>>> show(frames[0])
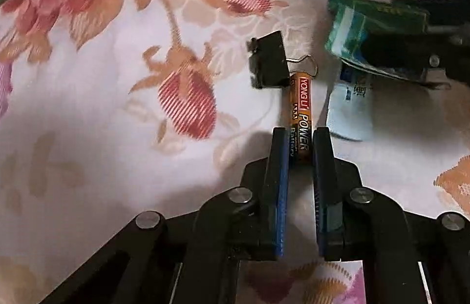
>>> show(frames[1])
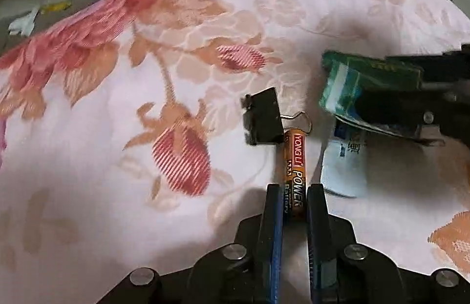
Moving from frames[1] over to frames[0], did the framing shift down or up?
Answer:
down
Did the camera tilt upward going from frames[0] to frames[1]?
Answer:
yes
